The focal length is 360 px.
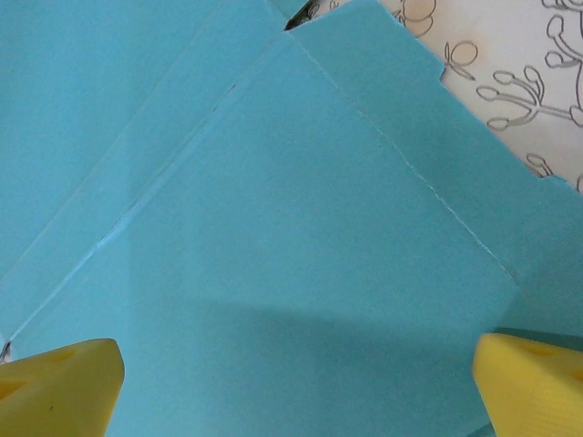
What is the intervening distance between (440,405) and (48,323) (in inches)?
6.98

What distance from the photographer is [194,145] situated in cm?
13.8

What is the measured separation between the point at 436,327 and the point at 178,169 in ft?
0.353

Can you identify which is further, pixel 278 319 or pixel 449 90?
pixel 278 319

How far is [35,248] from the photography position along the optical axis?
0.178 meters

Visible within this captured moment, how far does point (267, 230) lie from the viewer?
0.407 feet

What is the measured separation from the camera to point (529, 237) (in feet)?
0.303

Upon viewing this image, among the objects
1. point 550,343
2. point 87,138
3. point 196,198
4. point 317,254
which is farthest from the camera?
point 87,138

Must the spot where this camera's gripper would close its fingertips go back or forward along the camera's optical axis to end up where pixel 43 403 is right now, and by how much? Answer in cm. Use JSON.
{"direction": "back", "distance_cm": 2.7}

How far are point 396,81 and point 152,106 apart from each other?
99 mm

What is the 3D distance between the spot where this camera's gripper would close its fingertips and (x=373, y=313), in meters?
0.028

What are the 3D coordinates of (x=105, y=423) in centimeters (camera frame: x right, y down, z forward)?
(-4.7, 5.1, 8.7)

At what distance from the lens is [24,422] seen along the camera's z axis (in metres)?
0.062

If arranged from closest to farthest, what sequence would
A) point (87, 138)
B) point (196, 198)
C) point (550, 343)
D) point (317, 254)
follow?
point (550, 343) → point (317, 254) → point (196, 198) → point (87, 138)

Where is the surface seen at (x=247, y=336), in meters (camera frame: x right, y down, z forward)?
(-0.017, 0.042, 0.127)

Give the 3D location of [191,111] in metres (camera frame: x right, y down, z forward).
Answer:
(-0.040, -0.042, 0.139)

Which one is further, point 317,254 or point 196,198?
point 196,198

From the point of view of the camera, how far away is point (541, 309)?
9.1 cm

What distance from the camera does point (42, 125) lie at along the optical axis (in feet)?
0.583

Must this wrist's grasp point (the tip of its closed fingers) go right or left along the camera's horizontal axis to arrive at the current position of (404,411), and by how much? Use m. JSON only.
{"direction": "right", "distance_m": 0.031}

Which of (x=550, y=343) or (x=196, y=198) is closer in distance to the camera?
(x=550, y=343)

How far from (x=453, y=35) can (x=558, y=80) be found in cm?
3.0

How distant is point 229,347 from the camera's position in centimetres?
13.0

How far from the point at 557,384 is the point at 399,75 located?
0.285 ft

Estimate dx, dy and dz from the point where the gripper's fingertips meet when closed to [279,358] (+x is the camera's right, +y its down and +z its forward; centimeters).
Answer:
(-0.6, 1.2, 2.8)

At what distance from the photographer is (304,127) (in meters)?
0.119

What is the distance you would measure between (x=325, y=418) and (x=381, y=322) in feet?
0.123
